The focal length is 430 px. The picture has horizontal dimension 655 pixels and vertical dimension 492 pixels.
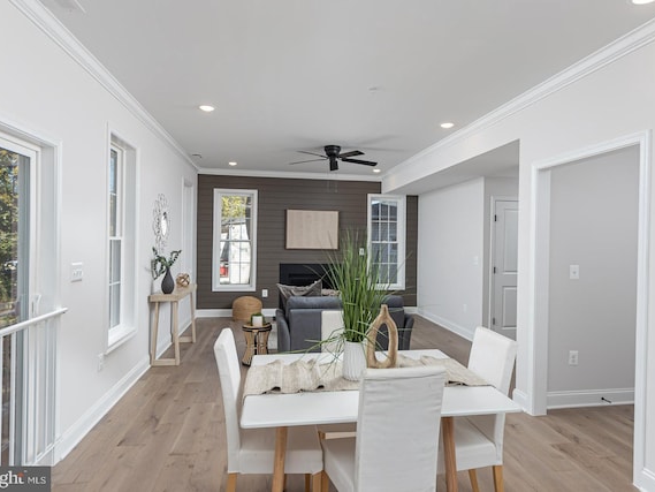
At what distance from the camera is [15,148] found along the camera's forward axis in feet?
7.78

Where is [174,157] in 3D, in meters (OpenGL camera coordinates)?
(-2.08, 1.21, -5.91)

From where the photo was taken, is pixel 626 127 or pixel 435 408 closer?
pixel 435 408

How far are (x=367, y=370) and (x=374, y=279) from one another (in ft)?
1.75

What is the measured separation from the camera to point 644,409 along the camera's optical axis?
8.01ft

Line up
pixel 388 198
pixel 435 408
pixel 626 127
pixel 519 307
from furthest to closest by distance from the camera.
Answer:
pixel 388 198, pixel 519 307, pixel 626 127, pixel 435 408

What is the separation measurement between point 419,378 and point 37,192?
244cm

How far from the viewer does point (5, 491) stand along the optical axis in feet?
7.05

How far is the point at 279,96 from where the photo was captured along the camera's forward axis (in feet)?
12.4

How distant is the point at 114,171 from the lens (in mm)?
4067

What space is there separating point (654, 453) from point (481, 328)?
1156mm

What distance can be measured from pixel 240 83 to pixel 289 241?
471 centimetres

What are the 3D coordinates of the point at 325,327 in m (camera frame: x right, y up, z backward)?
(-0.01, -0.56, -2.93)

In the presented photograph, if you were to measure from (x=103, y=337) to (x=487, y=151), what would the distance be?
3904 millimetres

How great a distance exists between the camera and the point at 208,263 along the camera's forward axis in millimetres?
7917

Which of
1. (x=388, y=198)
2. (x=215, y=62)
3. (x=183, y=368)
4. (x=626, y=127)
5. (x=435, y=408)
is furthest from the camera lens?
(x=388, y=198)

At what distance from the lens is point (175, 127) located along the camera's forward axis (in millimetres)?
4935

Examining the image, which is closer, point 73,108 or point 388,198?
point 73,108

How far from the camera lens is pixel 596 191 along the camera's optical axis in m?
3.76

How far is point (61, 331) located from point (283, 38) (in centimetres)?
230

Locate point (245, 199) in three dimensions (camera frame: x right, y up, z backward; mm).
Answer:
(-1520, 860, -8071)

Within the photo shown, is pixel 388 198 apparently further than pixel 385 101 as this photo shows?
Yes

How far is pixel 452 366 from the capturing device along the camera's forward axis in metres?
2.37
